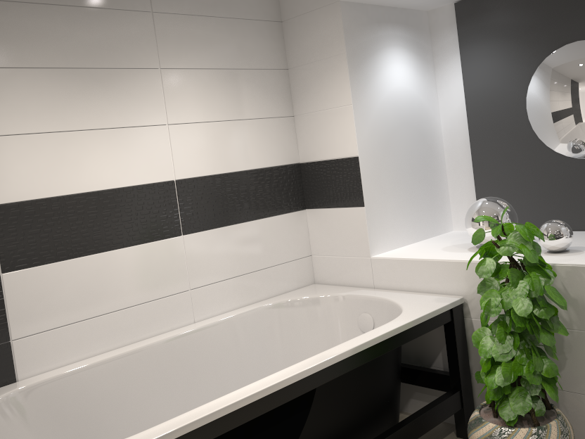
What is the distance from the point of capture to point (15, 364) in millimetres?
2555

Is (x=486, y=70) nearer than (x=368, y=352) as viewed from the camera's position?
No

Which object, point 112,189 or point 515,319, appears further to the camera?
point 112,189

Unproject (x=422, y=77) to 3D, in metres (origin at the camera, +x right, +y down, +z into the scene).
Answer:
(0.80, -0.88, 3.84)

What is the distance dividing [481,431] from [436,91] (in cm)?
214

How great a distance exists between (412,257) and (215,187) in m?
1.09

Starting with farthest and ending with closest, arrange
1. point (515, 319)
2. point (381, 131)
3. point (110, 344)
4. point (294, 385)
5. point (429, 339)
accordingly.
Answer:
1. point (381, 131)
2. point (429, 339)
3. point (110, 344)
4. point (515, 319)
5. point (294, 385)

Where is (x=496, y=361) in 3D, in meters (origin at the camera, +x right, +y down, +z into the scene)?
(0.84, 0.58, 2.62)

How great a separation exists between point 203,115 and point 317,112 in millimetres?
691

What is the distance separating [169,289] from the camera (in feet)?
10.1

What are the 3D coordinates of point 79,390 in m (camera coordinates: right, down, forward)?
(-0.90, 0.72, 2.64)

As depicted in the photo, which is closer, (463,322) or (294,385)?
(294,385)

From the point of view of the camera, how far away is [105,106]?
2839 mm

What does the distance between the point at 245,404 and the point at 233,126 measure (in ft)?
5.59

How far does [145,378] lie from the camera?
9.36 ft

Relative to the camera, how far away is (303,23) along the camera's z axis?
11.5 feet

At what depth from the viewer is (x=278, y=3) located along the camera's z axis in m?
3.61

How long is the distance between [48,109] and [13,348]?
1016 millimetres

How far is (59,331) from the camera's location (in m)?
2.68

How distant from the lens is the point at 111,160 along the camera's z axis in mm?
2858

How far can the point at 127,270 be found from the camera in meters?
2.91

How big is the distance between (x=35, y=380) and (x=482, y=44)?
9.70 ft

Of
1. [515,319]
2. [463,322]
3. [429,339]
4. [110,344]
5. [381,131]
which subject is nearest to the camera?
[515,319]
